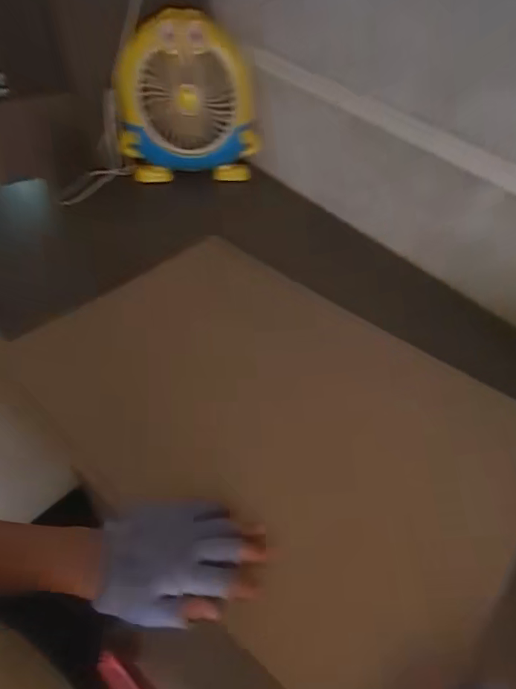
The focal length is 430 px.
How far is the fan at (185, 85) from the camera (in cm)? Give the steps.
Edges: (167, 7), (167, 183)
True size ≈ 34.1 cm
Size in the image = 183 - 7 = 176 px
Depth = focal length × true size / size in the image = 430 × 34.1 / 176 = 83.3 cm
